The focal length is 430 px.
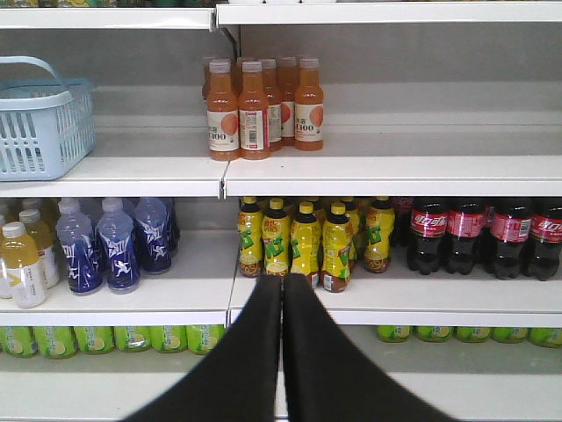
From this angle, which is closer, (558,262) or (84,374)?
(558,262)

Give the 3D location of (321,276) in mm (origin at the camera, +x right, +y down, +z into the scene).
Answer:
(97, 179, 985)

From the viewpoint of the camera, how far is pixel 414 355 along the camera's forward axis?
1142 mm

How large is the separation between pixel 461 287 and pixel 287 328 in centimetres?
100.3

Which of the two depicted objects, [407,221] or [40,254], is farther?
[407,221]

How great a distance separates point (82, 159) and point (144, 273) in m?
0.31

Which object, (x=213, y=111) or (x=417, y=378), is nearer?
(x=213, y=111)

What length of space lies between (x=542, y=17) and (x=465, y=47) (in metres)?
0.36

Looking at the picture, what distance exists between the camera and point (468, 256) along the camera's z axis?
1.01 metres

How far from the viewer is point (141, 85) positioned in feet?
3.58

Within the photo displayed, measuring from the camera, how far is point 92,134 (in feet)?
3.19

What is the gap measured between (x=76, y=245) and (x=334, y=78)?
70.9 centimetres

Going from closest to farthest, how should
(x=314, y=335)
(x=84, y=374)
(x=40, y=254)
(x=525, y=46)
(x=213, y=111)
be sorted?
(x=314, y=335) → (x=213, y=111) → (x=40, y=254) → (x=525, y=46) → (x=84, y=374)

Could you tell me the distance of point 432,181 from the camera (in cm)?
80.3

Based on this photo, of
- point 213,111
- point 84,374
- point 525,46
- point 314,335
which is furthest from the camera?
point 84,374

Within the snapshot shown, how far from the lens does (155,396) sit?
103.8cm

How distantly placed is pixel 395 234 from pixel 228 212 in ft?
1.51

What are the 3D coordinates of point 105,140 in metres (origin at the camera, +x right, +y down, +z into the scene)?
(-0.420, -0.140, 1.060)

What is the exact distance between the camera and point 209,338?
3.707 ft

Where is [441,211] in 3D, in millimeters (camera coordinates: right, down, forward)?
(365, 31, 982)

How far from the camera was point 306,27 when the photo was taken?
40.64 inches

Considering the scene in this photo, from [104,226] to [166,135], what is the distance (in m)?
0.29

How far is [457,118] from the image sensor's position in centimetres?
109.8
